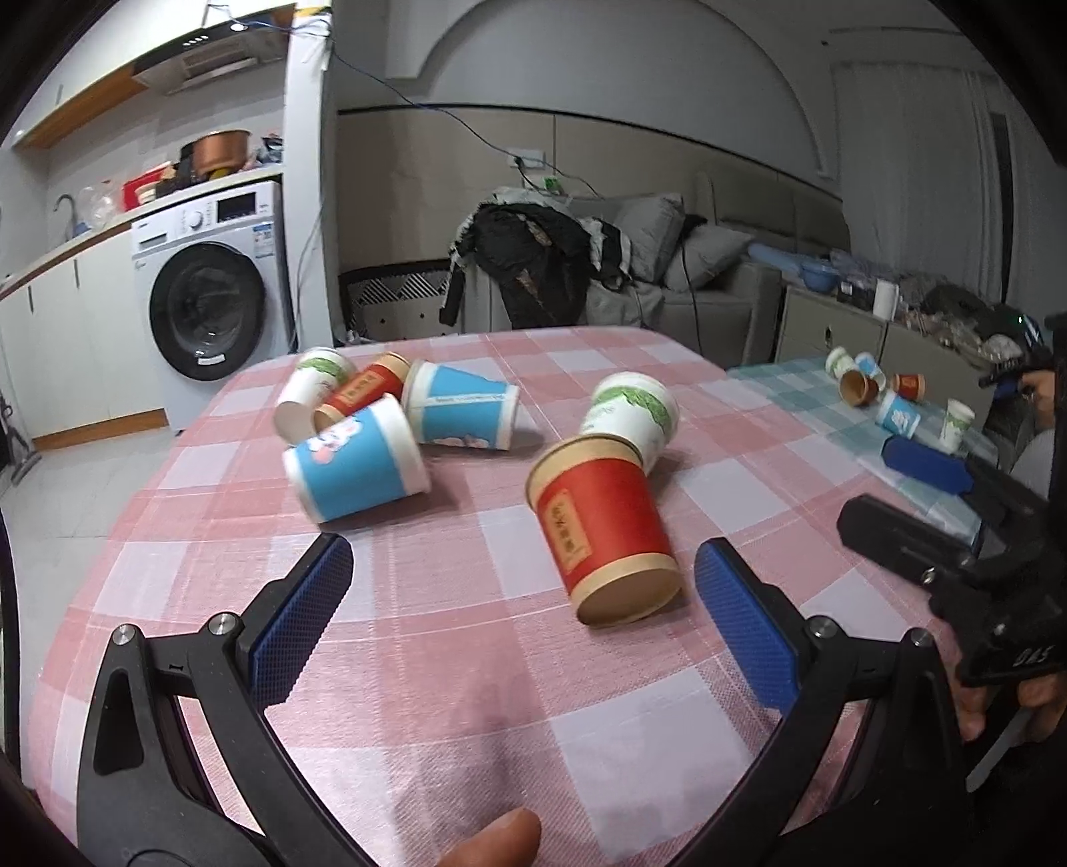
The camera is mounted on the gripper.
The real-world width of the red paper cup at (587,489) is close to 58 mm.
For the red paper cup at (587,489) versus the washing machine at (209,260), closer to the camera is the red paper cup.
